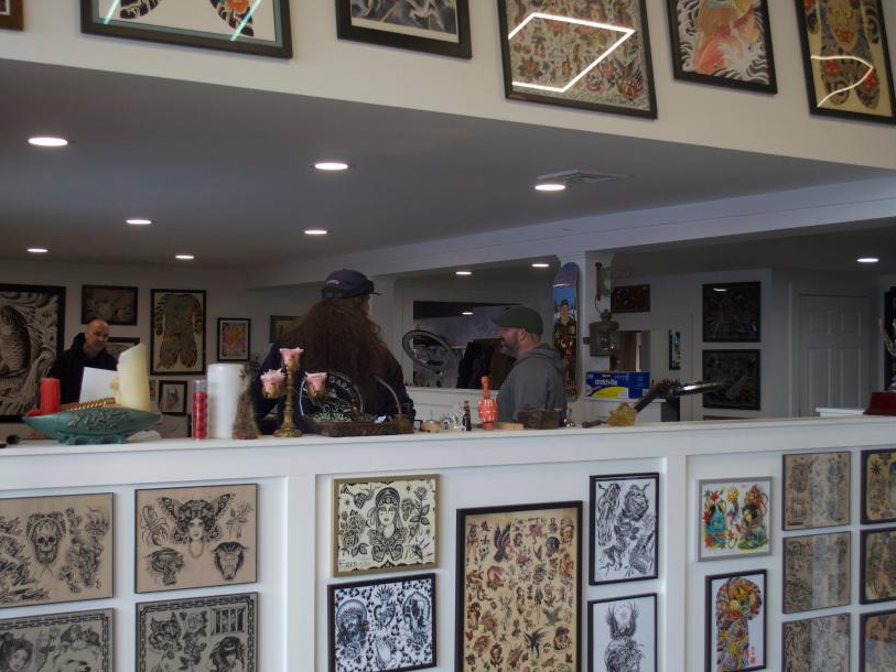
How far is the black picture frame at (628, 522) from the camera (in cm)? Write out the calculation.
Edges: (623, 473), (623, 582)
Real size ≈ 35.8 cm
Apparent size = 582 - 473 = 109 px
Focal length ≈ 1030 px
Depth = focal length · real size / apparent size = 1030 · 35.8 / 109 = 338.3 cm
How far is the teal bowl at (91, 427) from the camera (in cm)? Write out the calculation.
Edges: (25, 424), (160, 417)
Real size ≈ 34.8 cm
Apparent size = √((160 - 25)² + (424 - 417)²) = 135 px
Depth = focal length · real size / apparent size = 1030 · 34.8 / 135 = 265.5 cm
